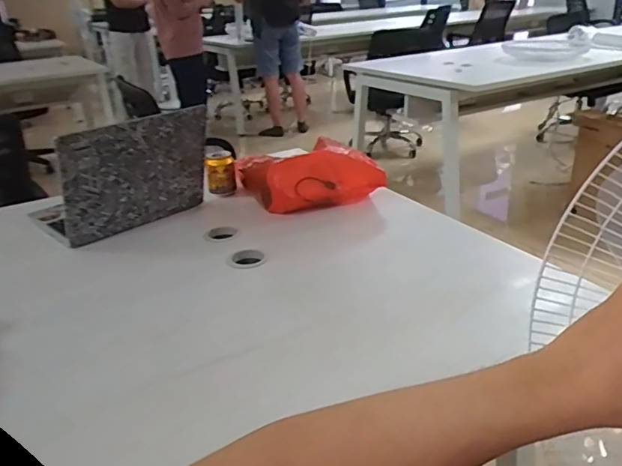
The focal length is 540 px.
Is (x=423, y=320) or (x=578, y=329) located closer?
(x=578, y=329)

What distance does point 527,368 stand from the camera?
0.35 m

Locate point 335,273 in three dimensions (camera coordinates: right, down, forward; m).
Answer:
(0.041, 0.069, 0.913)

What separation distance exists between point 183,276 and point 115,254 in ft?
0.47

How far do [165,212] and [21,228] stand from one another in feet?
0.95

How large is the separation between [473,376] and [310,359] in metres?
0.42

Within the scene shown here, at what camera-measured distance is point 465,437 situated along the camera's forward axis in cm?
35.4

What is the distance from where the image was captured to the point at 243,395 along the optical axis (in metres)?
0.75

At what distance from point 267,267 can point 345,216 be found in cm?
24.8

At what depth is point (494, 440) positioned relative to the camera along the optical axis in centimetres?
35.2

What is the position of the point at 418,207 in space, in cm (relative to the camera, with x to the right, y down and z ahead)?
(21.0, -4.9, 105.8)

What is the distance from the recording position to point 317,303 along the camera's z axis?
2.786 ft

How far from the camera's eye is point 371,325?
0.83 metres

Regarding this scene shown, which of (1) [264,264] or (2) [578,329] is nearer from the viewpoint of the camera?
(2) [578,329]

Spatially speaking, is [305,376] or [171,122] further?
[171,122]

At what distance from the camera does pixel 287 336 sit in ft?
2.45

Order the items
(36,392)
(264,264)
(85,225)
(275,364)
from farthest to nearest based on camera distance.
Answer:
(85,225) → (264,264) → (275,364) → (36,392)

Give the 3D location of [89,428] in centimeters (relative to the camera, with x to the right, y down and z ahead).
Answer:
(-27.8, 24.5, 67.9)

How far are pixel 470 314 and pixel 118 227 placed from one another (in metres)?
0.68

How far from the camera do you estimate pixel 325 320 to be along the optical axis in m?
0.82

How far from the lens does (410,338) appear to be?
822mm

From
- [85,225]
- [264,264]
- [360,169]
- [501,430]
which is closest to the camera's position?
[501,430]

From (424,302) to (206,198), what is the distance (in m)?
0.57
